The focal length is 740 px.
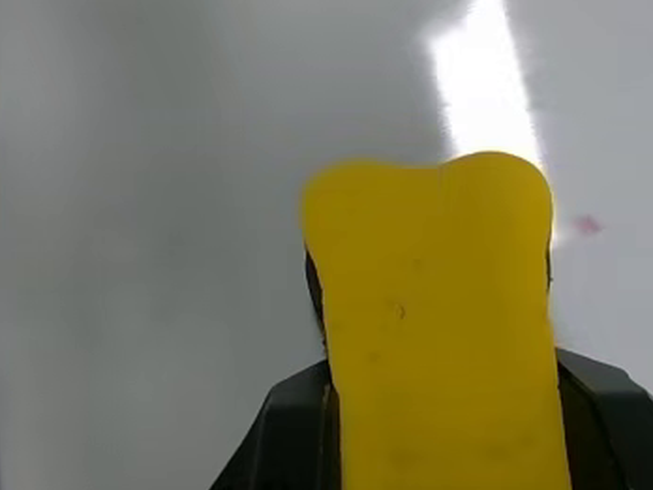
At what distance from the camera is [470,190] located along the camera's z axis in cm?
9.5

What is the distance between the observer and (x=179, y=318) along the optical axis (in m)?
0.12

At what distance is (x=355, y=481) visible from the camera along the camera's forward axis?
0.08 meters

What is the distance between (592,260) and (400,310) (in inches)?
1.78

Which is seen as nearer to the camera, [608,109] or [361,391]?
[361,391]

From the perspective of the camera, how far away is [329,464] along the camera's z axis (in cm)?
7.1

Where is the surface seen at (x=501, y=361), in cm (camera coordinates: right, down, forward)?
(2.0, 1.3, 8.2)

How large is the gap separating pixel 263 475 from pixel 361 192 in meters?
0.04

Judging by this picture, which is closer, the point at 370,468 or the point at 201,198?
the point at 370,468

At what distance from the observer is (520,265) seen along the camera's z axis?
0.290 feet

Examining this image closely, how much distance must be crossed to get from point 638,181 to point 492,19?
1.46 inches

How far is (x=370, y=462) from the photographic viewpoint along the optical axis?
77 mm

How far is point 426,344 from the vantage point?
0.275ft

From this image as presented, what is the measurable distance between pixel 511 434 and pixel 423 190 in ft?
0.11

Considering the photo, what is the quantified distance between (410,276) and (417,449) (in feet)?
0.07

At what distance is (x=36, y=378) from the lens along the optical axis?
12.2cm

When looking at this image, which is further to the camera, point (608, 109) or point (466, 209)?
point (608, 109)

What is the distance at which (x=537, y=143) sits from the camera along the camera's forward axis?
12.3cm

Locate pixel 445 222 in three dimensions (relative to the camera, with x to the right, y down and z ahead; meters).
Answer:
(0.015, -0.003, 0.092)

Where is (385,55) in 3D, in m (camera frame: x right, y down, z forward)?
(0.010, -0.032, 0.130)

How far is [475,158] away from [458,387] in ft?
0.11
